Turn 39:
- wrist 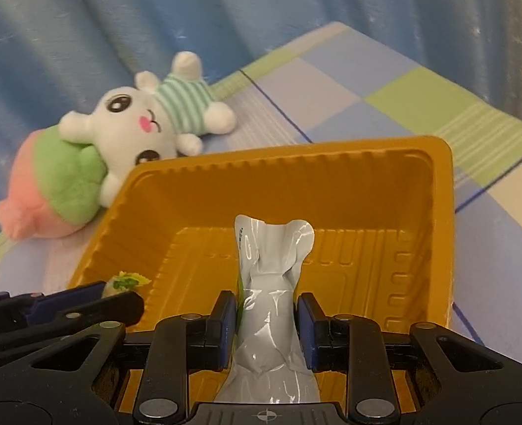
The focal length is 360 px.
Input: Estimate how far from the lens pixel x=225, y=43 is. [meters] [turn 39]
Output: about 0.60 m
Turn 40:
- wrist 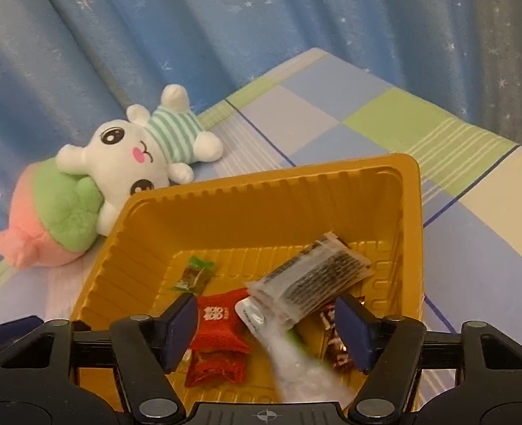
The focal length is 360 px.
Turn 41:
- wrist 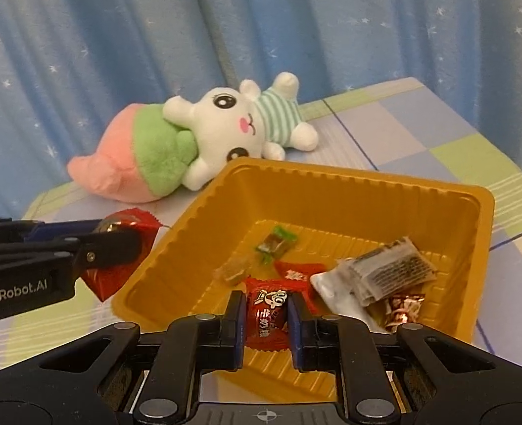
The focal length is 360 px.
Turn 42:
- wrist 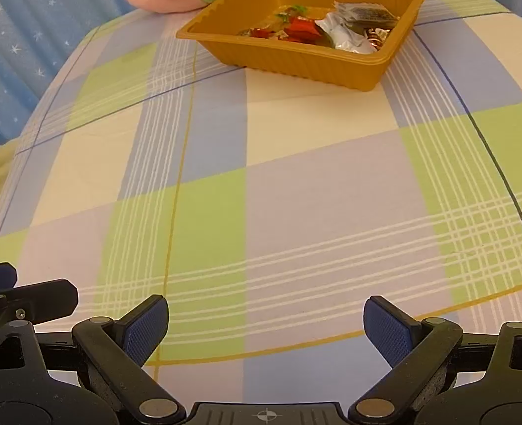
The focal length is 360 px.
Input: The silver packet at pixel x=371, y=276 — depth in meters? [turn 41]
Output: about 0.27 m
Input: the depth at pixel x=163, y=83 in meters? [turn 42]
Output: about 0.50 m
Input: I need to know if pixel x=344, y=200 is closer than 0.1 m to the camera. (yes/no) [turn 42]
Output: no
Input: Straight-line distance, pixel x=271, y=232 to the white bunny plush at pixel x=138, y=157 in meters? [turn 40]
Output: about 0.20 m
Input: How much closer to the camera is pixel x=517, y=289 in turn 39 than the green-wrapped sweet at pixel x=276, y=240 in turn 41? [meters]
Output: 0.18 m
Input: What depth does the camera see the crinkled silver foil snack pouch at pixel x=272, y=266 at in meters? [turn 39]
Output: about 0.15 m
